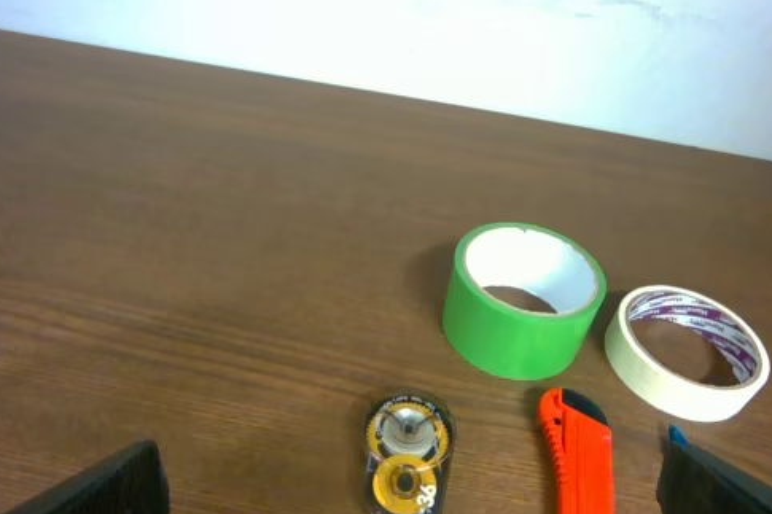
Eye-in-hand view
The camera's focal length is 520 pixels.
Distance the end effector must still advance to come level with the orange utility knife near (578, 436)? roughly 13.1 centimetres
Distance the end effector must still advance to come level with the white tape roll near (699, 401)? roughly 16.0 centimetres
Distance the end effector must still advance to come level with the green tape roll near (519, 342)? roughly 16.9 centimetres
Compute the lateral displacement of the green tape roll near (519, 342) from the center of the fingertips. right: 5.4 centimetres
